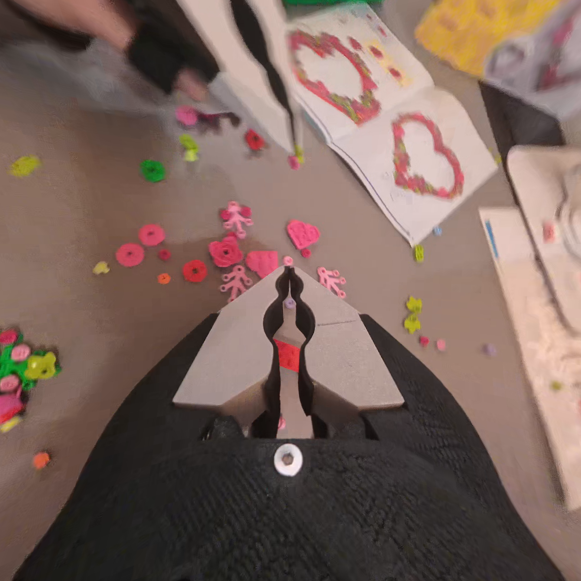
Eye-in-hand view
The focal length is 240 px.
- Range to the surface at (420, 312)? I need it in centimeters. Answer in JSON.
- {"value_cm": 21.5}
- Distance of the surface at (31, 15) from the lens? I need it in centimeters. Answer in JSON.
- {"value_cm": 13.2}
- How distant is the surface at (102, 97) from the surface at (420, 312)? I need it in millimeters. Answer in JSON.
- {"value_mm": 306}
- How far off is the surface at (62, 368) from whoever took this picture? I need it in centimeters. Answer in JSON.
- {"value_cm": 14.6}
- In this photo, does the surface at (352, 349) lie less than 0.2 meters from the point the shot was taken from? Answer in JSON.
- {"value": true}
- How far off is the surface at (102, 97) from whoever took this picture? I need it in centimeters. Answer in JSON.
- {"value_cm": 18.4}
